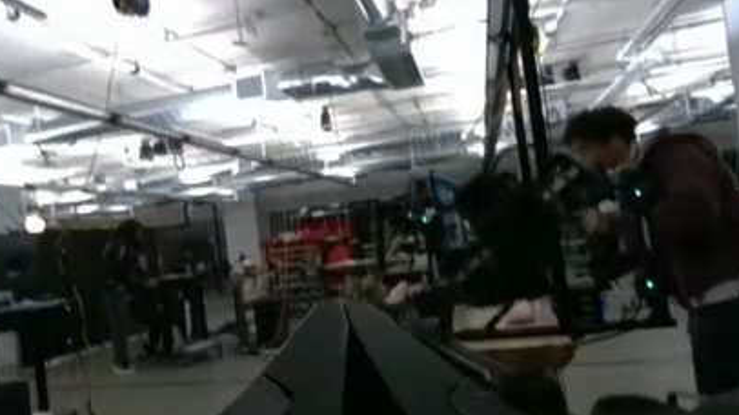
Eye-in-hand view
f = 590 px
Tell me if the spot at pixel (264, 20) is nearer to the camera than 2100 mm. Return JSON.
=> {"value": false}
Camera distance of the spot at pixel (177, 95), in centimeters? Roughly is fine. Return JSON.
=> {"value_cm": 538}
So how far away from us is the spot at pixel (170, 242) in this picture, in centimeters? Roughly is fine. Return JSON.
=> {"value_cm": 564}
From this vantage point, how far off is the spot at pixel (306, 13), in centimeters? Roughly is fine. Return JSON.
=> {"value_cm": 473}
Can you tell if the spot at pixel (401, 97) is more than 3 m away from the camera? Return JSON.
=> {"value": true}
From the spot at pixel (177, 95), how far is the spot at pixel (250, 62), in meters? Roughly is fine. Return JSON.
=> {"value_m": 0.76}
